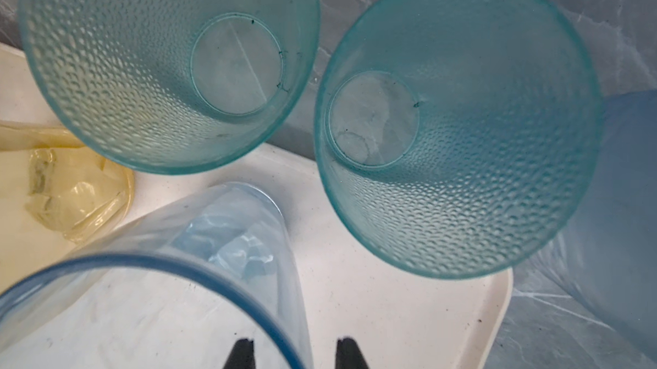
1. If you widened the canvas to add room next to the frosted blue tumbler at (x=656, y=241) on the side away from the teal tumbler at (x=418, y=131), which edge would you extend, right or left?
right
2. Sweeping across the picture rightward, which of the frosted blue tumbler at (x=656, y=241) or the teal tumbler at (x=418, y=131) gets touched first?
the teal tumbler
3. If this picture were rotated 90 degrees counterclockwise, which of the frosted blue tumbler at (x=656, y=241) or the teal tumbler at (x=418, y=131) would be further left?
the teal tumbler
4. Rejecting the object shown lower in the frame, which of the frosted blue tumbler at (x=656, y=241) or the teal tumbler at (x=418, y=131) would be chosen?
the teal tumbler
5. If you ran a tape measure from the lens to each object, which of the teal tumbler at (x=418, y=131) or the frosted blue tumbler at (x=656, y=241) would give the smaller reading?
the frosted blue tumbler
